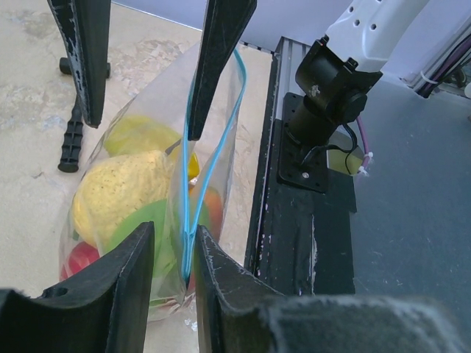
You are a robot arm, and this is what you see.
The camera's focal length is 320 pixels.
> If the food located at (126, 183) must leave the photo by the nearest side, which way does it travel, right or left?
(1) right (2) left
(2) left
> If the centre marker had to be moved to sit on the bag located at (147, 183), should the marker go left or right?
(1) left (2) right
(1) left
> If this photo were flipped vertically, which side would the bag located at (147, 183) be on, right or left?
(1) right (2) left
(2) left
